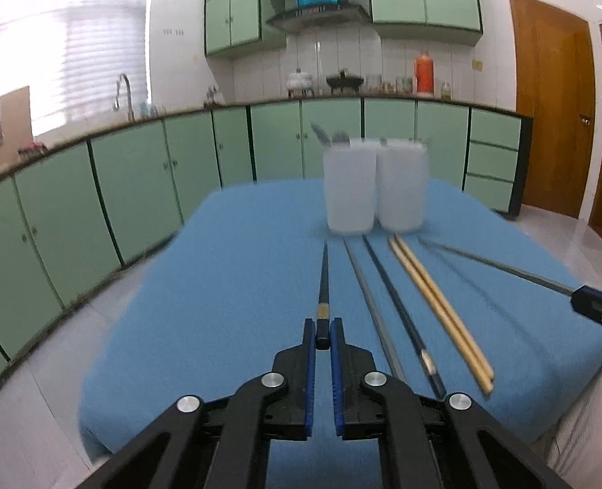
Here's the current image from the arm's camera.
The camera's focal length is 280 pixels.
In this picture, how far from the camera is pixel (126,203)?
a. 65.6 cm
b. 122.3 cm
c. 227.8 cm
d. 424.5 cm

b.

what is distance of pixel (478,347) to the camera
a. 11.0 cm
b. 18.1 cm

b.

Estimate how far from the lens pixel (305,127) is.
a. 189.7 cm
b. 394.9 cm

a.

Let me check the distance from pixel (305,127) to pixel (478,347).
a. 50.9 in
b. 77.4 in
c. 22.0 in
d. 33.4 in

b.

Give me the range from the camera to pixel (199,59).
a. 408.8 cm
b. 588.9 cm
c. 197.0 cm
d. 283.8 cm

c.

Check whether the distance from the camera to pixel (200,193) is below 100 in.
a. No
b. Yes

b.

